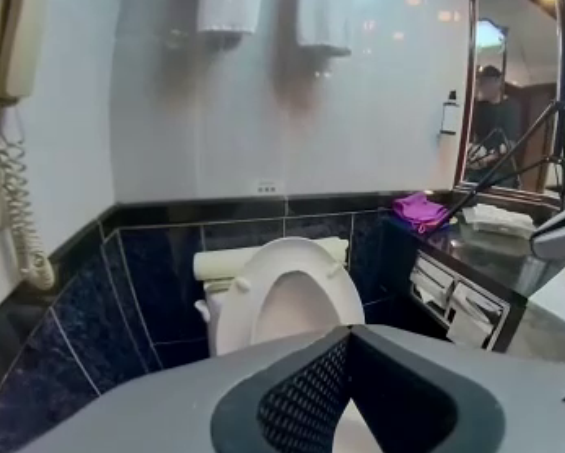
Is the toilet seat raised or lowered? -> The toilet seat is raised.
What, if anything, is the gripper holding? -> The gripper is not holding anything.
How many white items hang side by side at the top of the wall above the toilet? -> Two white items hang there.
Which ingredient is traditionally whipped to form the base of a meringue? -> Egg whites
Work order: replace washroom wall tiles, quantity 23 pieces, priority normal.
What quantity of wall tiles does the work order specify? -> The work order specifies 23 pieces.
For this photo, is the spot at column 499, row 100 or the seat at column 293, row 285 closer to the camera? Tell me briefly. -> The seat at column 293, row 285 is the nearer one.
